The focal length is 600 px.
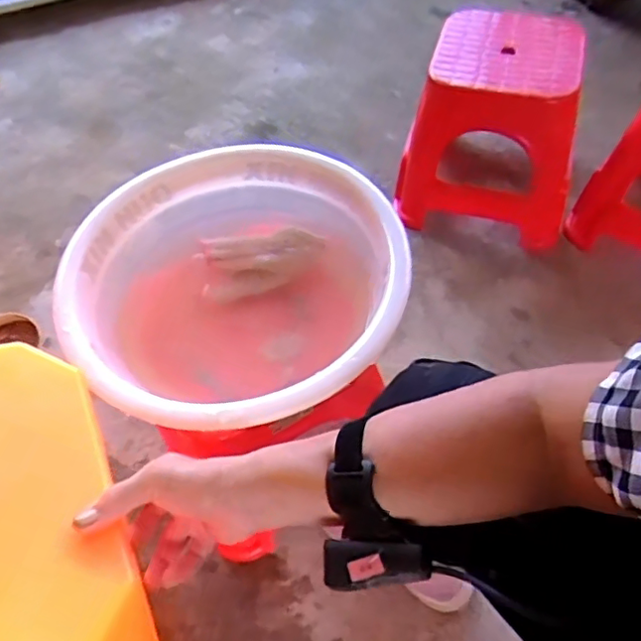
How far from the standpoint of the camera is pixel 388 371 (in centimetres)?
109.6

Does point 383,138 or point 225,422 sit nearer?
point 225,422

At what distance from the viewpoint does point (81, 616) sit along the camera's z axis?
402 millimetres

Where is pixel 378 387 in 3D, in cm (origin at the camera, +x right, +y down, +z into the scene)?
(7.9, 9.1, 81.4)

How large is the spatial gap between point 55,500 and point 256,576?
1.584 ft

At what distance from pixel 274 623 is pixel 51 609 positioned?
497mm

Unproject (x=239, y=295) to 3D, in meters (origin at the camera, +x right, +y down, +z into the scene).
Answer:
(-0.104, -0.032, 0.769)

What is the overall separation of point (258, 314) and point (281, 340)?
0.047 meters

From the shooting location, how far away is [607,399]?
0.337 metres

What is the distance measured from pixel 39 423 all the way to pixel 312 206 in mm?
440

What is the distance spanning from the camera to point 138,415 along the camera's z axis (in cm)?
56.7

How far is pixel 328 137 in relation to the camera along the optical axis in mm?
1471

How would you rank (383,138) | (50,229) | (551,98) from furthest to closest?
(383,138) > (50,229) > (551,98)

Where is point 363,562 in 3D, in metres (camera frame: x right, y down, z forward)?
(0.029, 0.163, 0.404)

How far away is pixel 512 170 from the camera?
1381 millimetres

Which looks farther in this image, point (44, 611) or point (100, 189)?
point (100, 189)

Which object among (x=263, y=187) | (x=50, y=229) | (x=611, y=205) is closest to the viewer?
(x=263, y=187)

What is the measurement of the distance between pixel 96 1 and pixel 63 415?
2.008m

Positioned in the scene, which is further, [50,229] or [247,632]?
[50,229]

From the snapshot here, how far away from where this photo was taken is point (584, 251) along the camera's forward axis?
48.03 inches

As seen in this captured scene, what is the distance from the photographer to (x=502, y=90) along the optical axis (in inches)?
42.13

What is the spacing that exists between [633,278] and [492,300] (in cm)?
27.6

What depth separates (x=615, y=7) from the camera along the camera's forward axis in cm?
186.4
